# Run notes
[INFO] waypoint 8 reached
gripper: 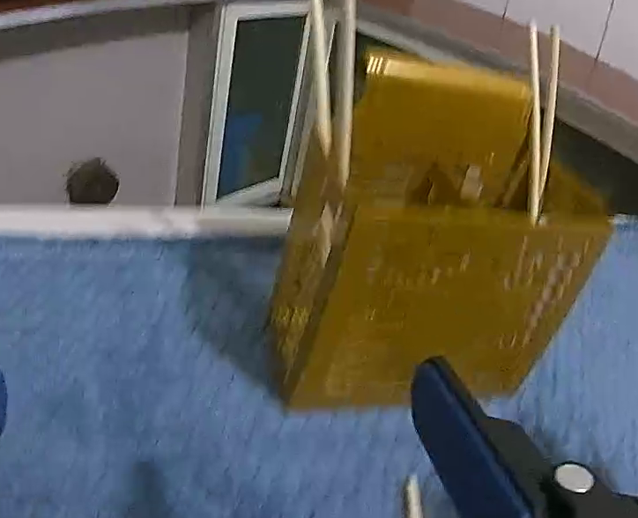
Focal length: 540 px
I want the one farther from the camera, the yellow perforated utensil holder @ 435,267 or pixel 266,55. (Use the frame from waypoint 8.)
pixel 266,55
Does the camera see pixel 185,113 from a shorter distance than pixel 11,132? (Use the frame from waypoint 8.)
nope
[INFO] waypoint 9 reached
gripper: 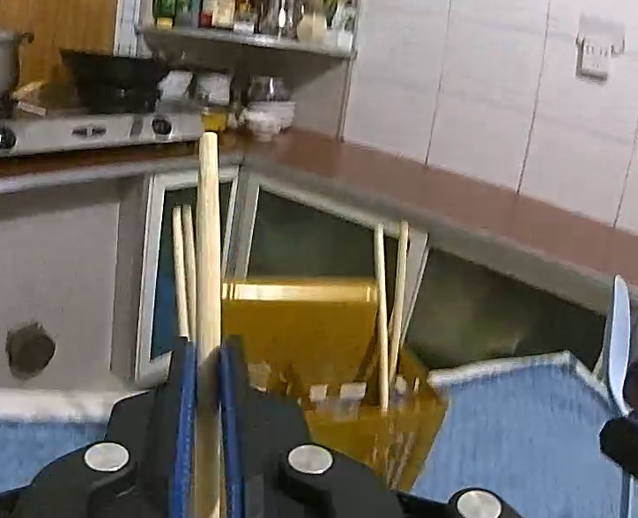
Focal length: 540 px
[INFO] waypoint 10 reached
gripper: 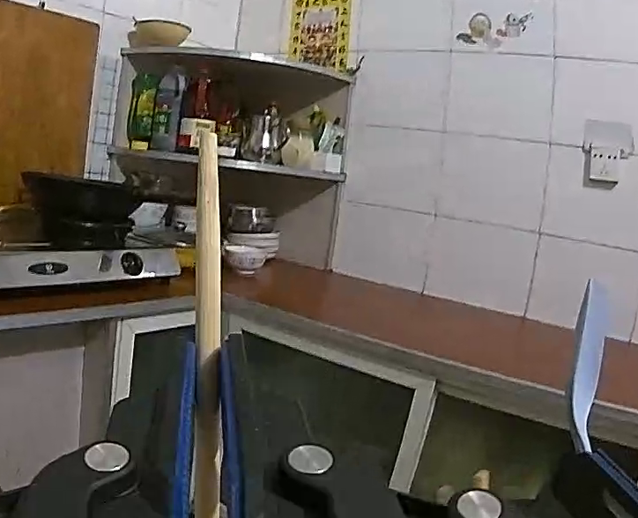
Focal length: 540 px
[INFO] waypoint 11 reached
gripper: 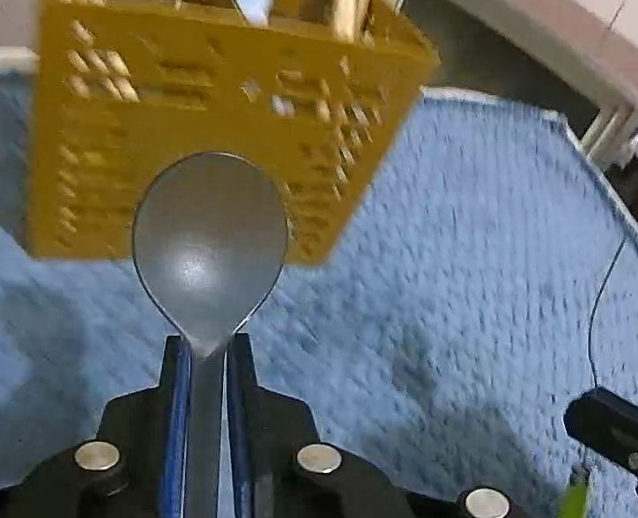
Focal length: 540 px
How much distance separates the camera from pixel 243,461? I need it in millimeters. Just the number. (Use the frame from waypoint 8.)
249
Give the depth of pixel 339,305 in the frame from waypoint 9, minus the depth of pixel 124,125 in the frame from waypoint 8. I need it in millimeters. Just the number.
-781
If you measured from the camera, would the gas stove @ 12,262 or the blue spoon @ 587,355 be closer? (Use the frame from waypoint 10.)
blue spoon
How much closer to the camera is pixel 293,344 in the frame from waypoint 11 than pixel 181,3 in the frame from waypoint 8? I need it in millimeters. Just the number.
730
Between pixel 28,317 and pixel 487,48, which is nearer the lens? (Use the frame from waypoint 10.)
pixel 28,317
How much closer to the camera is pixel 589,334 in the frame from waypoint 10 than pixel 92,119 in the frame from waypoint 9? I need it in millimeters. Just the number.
914
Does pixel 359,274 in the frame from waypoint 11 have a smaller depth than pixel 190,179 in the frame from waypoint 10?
yep
